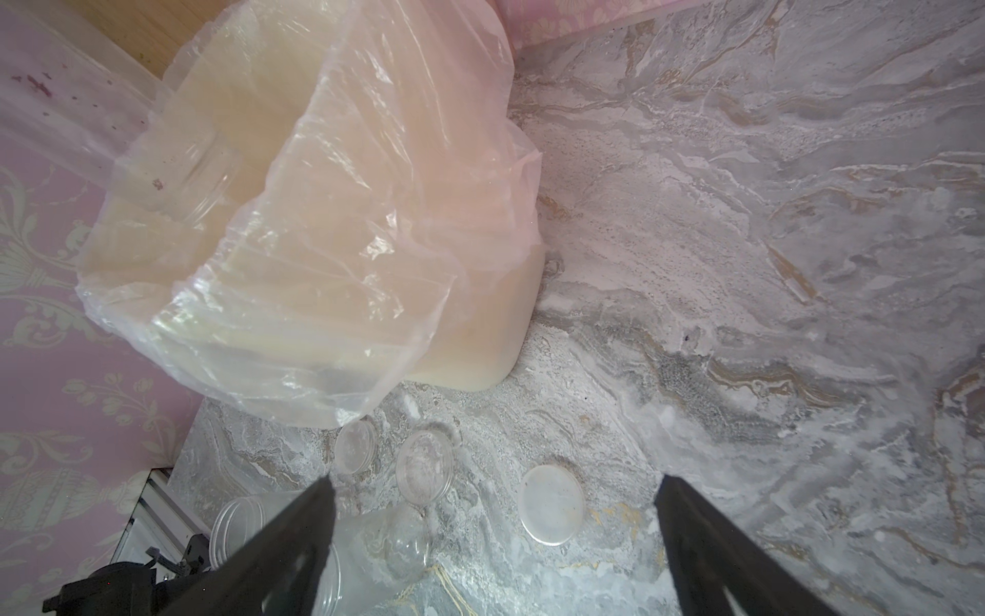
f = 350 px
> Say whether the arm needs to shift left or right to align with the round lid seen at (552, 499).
right
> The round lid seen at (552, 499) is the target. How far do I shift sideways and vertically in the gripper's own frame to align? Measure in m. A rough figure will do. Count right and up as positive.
0.05, -0.18
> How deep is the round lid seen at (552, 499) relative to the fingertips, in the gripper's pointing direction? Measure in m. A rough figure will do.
0.13
